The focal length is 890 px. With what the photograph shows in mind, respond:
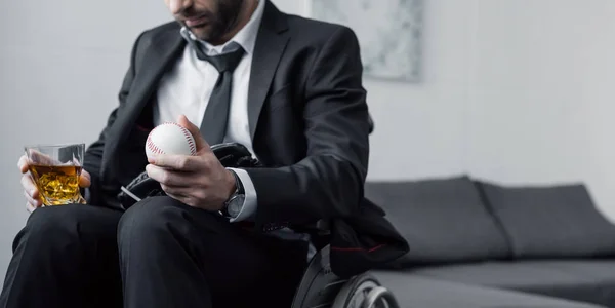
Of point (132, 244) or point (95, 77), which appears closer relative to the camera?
point (132, 244)

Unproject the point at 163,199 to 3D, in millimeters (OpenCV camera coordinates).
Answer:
(-219, 69, 1346)

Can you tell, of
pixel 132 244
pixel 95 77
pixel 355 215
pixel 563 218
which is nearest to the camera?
pixel 132 244

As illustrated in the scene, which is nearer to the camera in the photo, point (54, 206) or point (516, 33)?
point (54, 206)

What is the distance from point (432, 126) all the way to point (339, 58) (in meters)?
2.50

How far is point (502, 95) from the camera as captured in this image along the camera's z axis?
4418 millimetres

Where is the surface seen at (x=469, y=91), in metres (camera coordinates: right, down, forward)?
(0.79, -0.30, 4.30)

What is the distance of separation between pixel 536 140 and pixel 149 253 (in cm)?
360

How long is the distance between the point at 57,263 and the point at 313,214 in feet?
1.39

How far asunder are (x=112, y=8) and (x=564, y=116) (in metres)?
2.56

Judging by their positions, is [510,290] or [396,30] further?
[396,30]

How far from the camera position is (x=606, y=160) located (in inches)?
185

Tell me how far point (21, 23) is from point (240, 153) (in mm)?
1607

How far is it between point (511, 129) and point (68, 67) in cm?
237

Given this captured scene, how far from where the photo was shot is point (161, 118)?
5.94ft

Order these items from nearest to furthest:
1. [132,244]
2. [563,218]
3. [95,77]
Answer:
[132,244]
[95,77]
[563,218]

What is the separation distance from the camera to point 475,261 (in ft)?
12.3

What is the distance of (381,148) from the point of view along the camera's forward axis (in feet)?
13.2

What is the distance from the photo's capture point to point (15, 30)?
2.88m

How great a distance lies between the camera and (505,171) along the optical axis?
450 centimetres

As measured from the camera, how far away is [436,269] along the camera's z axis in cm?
352

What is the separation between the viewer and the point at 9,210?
9.62 feet

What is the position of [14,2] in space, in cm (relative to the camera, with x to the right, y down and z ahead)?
(-95, -49, 288)
